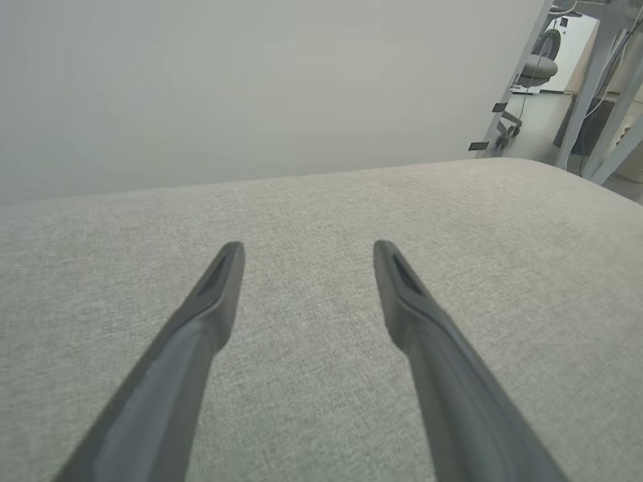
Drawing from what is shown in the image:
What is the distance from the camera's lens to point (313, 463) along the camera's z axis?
124 millimetres

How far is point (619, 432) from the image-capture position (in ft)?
0.534

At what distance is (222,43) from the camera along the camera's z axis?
1.381ft

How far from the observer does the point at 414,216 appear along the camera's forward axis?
302 mm

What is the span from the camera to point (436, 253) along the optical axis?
257mm

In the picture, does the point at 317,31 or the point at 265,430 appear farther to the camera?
the point at 317,31

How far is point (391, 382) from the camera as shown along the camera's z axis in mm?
159

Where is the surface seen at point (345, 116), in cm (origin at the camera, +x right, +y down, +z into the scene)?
(4.2, -22.3, 58.3)

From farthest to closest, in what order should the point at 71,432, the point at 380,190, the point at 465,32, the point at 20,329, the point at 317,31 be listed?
1. the point at 465,32
2. the point at 317,31
3. the point at 380,190
4. the point at 20,329
5. the point at 71,432

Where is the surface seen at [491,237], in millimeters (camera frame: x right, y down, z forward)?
(147, -4, 294)

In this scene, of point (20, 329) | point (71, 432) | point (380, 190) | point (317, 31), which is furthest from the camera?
point (317, 31)

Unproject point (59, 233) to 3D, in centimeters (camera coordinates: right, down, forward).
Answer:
(-17.6, -0.5, 20.3)

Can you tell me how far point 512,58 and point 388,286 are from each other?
0.807m

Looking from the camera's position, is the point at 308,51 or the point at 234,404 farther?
the point at 308,51

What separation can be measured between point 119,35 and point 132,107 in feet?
0.285

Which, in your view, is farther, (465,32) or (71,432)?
(465,32)

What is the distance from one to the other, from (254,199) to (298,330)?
14.7 centimetres

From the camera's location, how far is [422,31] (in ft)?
1.807

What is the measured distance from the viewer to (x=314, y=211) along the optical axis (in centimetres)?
28.1

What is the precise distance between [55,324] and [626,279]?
1.323 ft

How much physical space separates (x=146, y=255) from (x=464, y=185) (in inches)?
13.81

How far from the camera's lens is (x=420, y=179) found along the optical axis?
1.285ft

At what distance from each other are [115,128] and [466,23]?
0.612 metres
